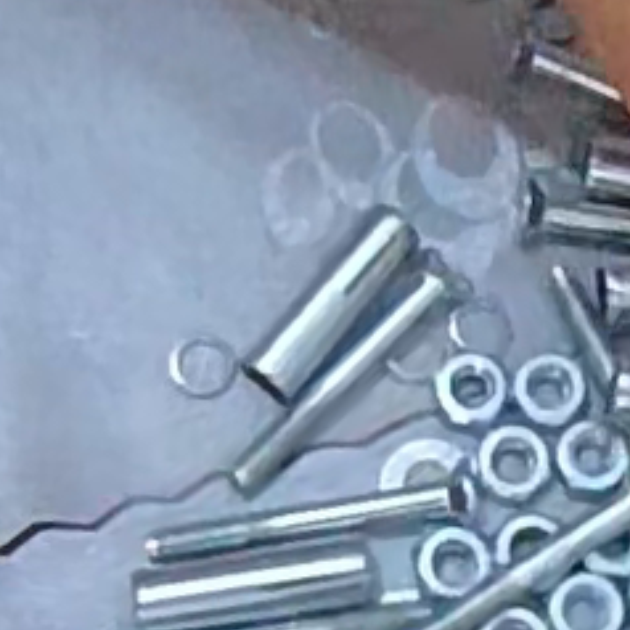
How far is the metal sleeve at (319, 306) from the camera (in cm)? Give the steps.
Opposite edges: (404, 218), (263, 388)
Physical size ≈ 4.0 cm
Size in pixels = √((404 - 263)² + (388 - 218)²) = 221 px
Focal length ≈ 1570 px
Distance from the camera = focal length · physical size / size in pixels = 1570 · 4.0 / 221 = 28.4 cm
